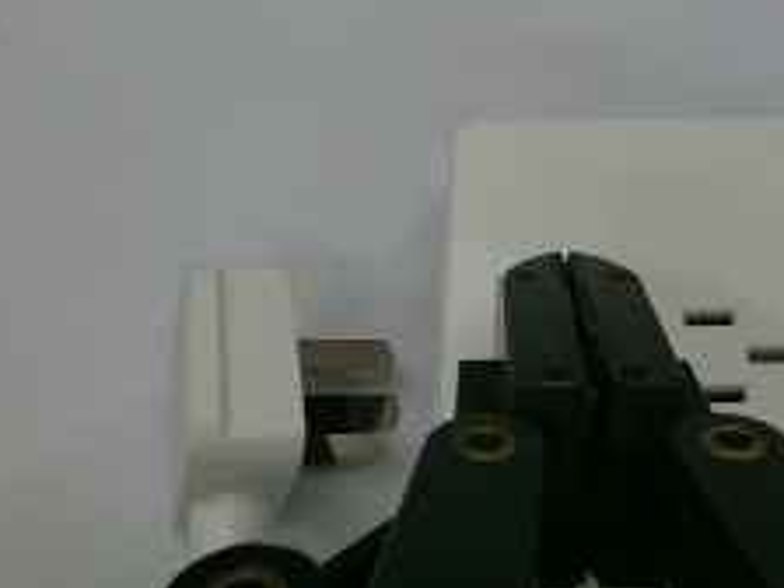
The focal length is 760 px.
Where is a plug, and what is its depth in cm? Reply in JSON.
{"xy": [267, 428], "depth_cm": 10.5}
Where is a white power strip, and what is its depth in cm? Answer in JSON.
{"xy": [771, 218], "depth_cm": 12.9}
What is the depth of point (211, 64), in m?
0.187
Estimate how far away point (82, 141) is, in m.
0.176
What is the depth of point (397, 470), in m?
0.134
